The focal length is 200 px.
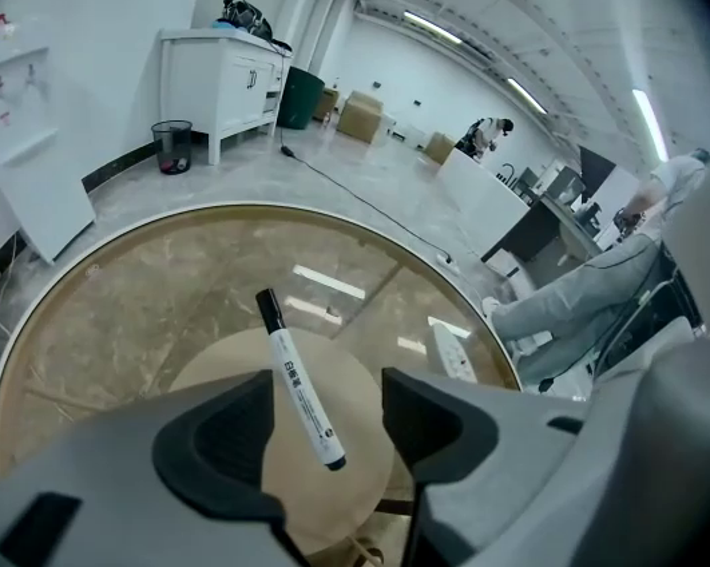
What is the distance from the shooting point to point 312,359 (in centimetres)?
40.2

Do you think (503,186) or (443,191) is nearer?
(503,186)

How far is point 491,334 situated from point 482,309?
106.6 centimetres

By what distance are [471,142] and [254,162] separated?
3619 millimetres

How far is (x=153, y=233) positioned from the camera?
0.16 meters

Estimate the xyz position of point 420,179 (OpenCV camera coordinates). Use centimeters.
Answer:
(88.1, -133.8, 242.9)

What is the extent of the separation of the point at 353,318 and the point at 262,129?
2.08 m

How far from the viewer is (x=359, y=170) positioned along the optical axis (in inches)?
68.55

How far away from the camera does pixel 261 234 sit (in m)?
0.26

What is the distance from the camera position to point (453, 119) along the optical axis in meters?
3.90

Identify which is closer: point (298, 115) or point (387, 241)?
point (387, 241)

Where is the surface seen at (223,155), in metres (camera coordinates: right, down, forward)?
(-0.880, -0.886, 1.060)

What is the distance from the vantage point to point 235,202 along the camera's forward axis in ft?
0.73

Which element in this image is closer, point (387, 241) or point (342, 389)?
point (387, 241)

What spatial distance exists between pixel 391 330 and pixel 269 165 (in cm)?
138.4

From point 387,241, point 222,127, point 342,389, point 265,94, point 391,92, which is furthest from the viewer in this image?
point 391,92

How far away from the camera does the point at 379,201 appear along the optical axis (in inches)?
57.83

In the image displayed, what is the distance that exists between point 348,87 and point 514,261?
4912mm

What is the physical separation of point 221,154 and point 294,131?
1.15m

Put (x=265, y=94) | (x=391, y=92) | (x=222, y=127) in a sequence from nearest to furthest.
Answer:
(x=222, y=127) → (x=265, y=94) → (x=391, y=92)

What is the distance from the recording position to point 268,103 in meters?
1.18

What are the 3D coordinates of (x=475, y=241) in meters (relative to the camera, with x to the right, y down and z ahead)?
(1.202, -0.405, 1.867)

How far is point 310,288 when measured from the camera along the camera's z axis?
1.166ft
